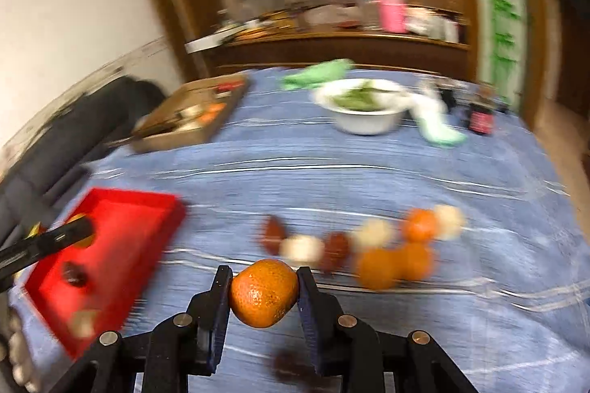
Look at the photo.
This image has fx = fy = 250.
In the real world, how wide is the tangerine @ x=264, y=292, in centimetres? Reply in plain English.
To fit around the tangerine @ x=264, y=292, the fingers should spread 3 centimetres.
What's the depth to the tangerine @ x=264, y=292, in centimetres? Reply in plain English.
From where the picture was taken, the tangerine @ x=264, y=292 is about 10 centimetres away.
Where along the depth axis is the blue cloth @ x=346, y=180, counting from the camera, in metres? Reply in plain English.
The blue cloth @ x=346, y=180 is at a depth of 0.28 metres.
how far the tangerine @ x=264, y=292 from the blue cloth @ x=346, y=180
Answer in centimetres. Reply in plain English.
Going straight from the tangerine @ x=264, y=292 to the blue cloth @ x=346, y=180 covers 22 centimetres.
